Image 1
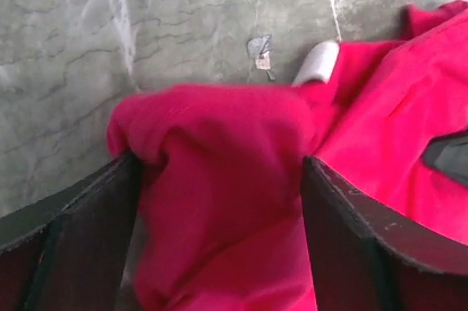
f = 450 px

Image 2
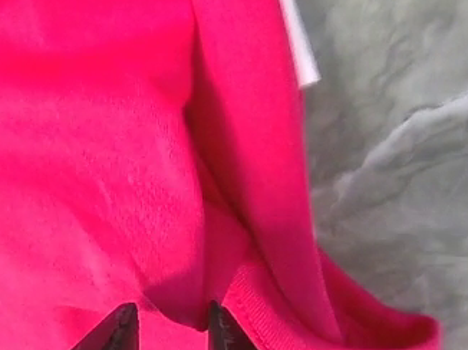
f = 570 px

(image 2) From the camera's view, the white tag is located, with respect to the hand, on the right.
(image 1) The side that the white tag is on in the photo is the right.
